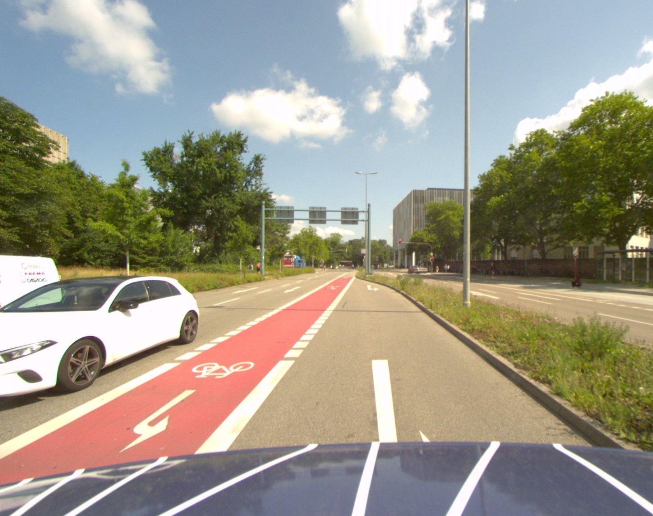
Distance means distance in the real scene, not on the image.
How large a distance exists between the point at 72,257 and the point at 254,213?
2169 cm

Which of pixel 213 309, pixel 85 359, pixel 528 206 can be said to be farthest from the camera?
pixel 528 206

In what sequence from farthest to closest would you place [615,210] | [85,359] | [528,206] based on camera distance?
[528,206] > [615,210] > [85,359]

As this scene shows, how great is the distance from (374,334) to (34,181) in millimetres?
24489

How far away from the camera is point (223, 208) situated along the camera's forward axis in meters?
43.3

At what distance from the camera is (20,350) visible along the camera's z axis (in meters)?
4.58

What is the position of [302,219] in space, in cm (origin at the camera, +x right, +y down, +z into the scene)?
(-204, -384, 3674)

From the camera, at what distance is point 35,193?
23464mm

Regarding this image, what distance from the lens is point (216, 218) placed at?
153ft

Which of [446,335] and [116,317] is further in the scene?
[446,335]

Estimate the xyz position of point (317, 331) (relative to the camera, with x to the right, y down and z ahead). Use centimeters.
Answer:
(-16, 187, 913)

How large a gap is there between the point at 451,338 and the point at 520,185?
41791mm

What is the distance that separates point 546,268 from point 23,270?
4599cm

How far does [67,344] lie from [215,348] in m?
3.09

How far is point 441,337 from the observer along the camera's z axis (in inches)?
300

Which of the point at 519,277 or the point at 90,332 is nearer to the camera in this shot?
the point at 90,332

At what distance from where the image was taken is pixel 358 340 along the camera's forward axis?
7853mm

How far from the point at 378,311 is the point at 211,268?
32784 millimetres

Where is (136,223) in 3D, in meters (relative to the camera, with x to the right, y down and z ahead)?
(-7.94, -1.46, 16.60)

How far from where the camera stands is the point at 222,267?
4225 cm

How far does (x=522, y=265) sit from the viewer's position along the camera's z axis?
44.3 meters

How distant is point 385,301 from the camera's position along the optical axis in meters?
15.4

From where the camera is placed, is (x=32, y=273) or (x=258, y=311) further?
(x=258, y=311)
